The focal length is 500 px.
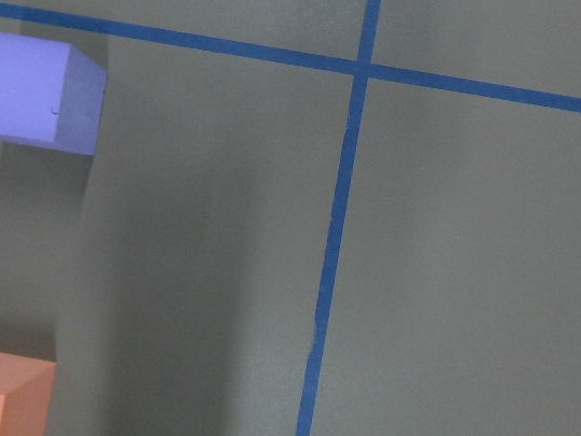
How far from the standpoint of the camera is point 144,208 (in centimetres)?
35.4

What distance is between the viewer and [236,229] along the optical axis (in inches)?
13.97

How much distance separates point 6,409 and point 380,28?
1.131 ft

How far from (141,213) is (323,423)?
0.647 ft

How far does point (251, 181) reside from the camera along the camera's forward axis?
0.354 m

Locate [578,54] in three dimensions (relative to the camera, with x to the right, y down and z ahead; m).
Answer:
(0.209, -0.119, 0.355)

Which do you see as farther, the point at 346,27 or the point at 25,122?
the point at 346,27

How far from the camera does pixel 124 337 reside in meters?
0.355

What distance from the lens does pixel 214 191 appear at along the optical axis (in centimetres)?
35.4

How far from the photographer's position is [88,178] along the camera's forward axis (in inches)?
13.91

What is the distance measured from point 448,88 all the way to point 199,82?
179 mm

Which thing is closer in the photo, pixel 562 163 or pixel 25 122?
pixel 25 122

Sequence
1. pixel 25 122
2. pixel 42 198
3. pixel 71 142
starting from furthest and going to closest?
pixel 42 198, pixel 71 142, pixel 25 122

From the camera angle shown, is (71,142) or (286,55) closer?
(71,142)

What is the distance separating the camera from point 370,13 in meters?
0.354

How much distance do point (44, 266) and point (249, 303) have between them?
0.147 metres

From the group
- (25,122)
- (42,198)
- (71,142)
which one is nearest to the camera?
(25,122)

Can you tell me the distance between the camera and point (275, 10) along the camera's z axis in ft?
1.160

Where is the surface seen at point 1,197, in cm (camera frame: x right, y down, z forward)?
(-20.5, -1.5, 35.3)

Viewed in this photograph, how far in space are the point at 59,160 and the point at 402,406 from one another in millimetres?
300

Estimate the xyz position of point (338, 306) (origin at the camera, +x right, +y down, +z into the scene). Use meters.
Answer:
(0.034, 0.063, 0.356)

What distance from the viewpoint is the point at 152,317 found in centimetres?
35.5
